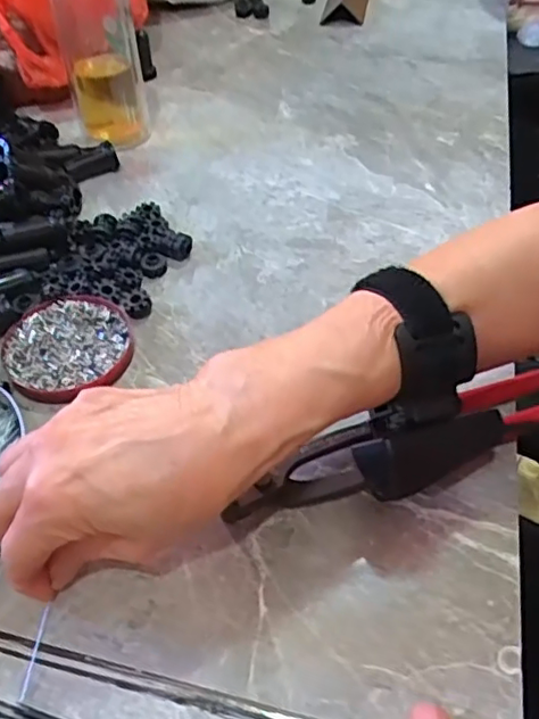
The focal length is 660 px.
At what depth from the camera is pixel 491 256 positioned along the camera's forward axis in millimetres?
297

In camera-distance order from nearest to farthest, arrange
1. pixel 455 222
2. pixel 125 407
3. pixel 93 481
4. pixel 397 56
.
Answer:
pixel 93 481 < pixel 125 407 < pixel 455 222 < pixel 397 56

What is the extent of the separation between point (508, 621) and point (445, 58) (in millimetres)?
568

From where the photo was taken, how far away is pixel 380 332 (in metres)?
0.288

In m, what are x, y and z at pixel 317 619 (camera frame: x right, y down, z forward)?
(0.022, 0.120, 0.309)

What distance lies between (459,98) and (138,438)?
511 millimetres

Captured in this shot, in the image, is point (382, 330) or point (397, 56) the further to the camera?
point (397, 56)

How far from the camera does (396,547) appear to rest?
1.092 feet

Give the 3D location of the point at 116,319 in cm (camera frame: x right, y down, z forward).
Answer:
(-10.1, -2.7, 42.6)

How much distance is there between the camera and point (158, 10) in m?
0.789

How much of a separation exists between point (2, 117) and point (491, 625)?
1.900 ft

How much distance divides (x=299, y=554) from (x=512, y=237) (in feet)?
0.597

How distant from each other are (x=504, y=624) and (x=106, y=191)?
1.408 ft

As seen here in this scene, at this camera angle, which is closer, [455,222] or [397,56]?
[455,222]

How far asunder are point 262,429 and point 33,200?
315 mm

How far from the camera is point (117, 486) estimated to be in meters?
0.260

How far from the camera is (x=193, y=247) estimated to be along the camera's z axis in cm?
48.9

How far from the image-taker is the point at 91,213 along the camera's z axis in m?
0.528

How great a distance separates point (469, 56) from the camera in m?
0.679

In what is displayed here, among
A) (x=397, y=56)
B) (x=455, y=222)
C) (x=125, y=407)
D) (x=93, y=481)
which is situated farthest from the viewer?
(x=397, y=56)

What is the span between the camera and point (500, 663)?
29.6 centimetres

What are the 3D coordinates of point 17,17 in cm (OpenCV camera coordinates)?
(-23.7, -32.1, 59.5)

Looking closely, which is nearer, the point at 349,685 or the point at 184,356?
the point at 349,685
